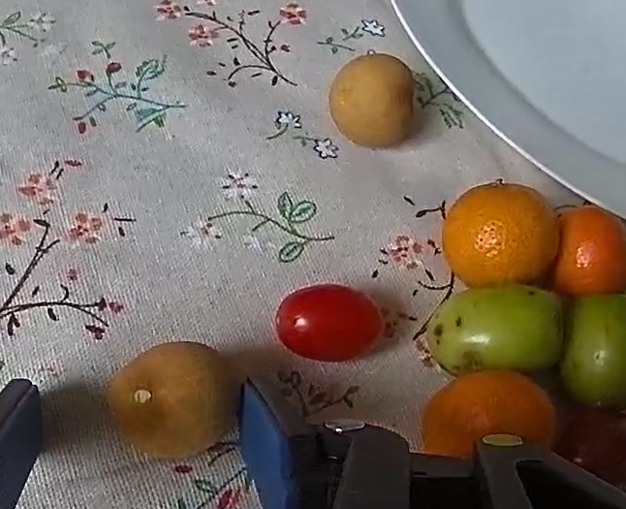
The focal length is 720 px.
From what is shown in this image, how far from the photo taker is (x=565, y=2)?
30.4cm

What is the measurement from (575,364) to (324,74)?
127 millimetres

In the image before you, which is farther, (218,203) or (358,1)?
(358,1)

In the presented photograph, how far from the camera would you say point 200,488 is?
0.159 meters

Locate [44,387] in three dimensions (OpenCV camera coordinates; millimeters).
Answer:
(-64, 33, 164)

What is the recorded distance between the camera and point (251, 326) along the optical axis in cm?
18.7

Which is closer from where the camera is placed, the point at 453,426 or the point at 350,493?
the point at 350,493

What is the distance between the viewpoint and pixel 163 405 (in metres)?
0.149

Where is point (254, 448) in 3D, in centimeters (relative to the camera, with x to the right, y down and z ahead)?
(-1.1, 3.8, 13.8)

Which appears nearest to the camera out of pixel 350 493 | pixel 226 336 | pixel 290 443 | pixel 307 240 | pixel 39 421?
pixel 350 493

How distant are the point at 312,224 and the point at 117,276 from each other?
0.190ft

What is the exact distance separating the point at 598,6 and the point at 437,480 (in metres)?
0.283

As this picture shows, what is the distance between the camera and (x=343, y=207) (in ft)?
0.700

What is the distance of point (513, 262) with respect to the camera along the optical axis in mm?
192

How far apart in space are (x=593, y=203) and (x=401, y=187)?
6.5cm

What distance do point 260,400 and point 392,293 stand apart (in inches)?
3.11

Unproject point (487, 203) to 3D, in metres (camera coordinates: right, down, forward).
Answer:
(0.049, -0.014, 0.196)

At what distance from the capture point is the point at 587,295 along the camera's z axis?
19.5 cm

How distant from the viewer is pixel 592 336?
0.184 m

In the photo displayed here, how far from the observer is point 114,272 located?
0.185 metres

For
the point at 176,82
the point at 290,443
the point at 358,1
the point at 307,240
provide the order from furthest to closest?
the point at 358,1 → the point at 176,82 → the point at 307,240 → the point at 290,443

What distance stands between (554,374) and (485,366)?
0.028 metres

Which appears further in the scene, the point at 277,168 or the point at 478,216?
the point at 277,168
